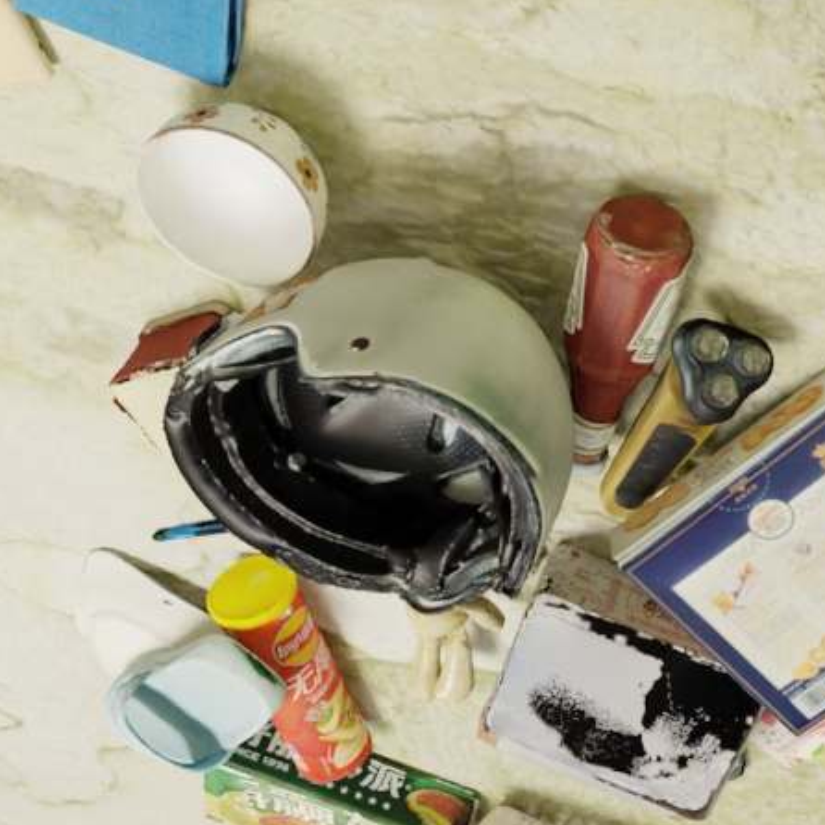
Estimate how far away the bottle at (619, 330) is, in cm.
99.8
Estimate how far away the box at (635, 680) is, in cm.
122.8
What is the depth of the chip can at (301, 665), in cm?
136.5
